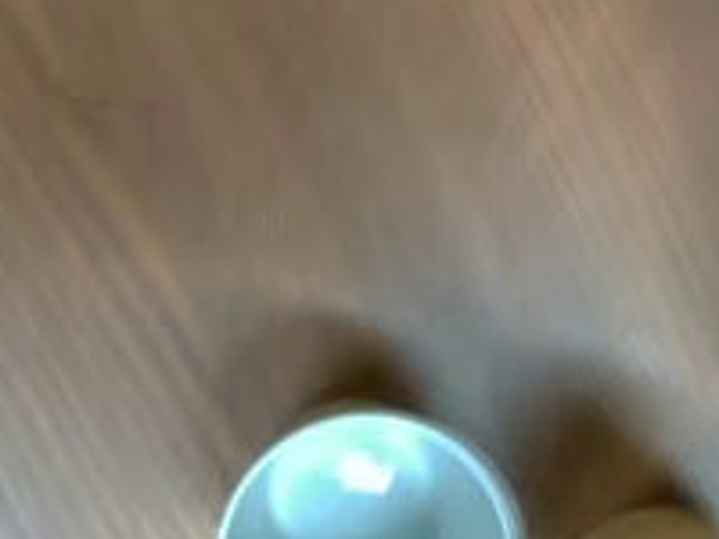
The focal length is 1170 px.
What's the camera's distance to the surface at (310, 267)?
About 37.6 centimeters

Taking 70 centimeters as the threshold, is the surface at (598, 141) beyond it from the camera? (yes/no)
No

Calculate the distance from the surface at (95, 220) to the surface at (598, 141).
About 16.2 centimeters

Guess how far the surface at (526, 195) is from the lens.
About 37.8 centimeters

